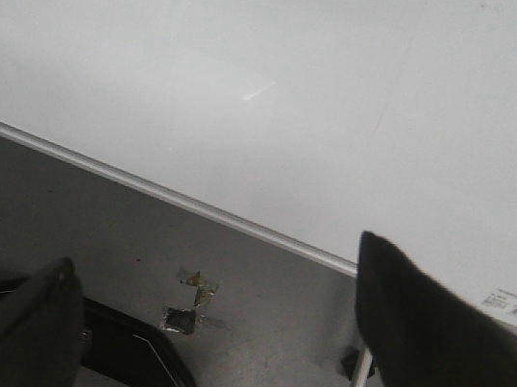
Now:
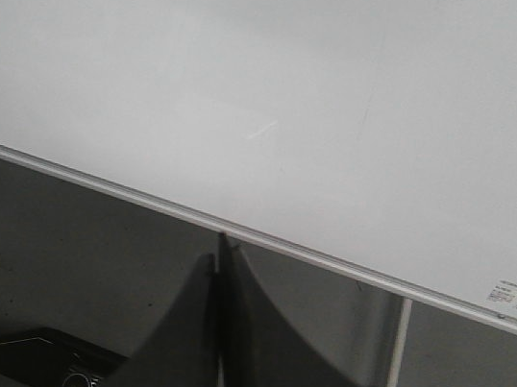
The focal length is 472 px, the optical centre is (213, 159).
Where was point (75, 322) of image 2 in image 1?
hidden
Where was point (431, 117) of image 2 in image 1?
[451, 128]
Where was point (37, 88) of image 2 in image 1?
[25, 61]
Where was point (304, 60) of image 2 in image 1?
[319, 57]
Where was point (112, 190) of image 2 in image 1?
[104, 171]
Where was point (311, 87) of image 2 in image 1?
[325, 87]
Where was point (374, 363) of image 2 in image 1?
[353, 325]
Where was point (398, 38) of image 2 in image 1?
[426, 44]
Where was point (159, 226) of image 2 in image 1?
hidden
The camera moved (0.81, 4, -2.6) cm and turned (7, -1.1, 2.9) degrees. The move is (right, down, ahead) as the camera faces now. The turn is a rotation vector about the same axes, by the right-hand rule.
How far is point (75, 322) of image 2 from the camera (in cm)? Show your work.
In image 1: hidden, so can't triangulate
Depth by eye ≈ 108.2 cm
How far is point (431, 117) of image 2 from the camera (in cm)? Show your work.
In image 1: (451, 128)
Lens distortion: small
Corrected for the turn = (451, 128) rotated by (-7, 1.1, -2.9) degrees = (462, 173)
Disparity in y = 173 - 117 = 56 px
Pixels from centre = 173 - 159 = 14 px
Depth = (focal length × move down - pixels from centre × move ahead) / disparity = (472 × 4 - 14 × (-2.6)) / 56 = (1888 - (-36.4)) / 56 = 1924.4 / 56 = 34.4 cm
